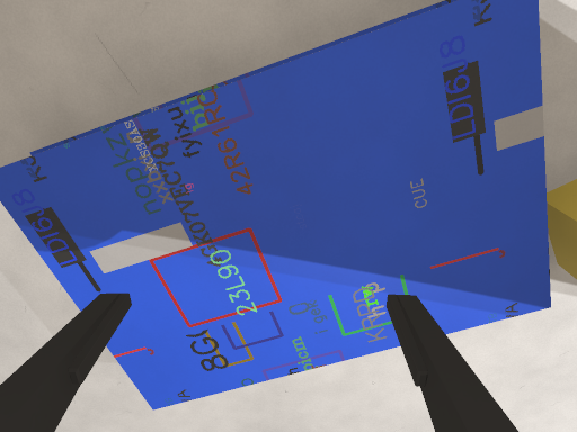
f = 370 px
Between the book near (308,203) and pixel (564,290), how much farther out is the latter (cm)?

6

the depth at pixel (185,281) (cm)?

16

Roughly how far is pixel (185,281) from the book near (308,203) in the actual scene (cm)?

6

